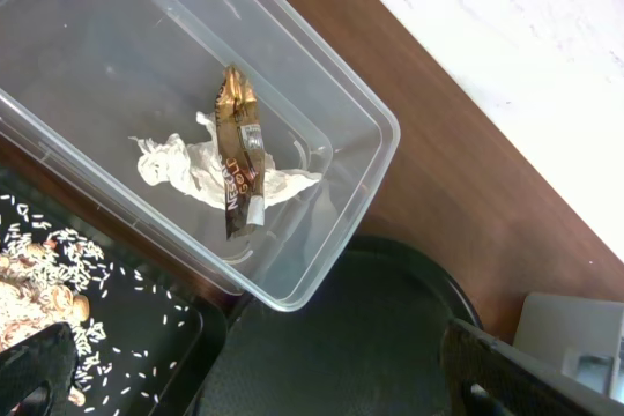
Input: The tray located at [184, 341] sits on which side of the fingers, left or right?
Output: Easy: left.
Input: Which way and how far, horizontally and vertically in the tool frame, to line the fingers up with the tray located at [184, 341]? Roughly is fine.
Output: It's 6 centimetres left and 17 centimetres down in the gripper's frame.
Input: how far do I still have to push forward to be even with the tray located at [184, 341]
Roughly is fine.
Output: 16 centimetres ahead.
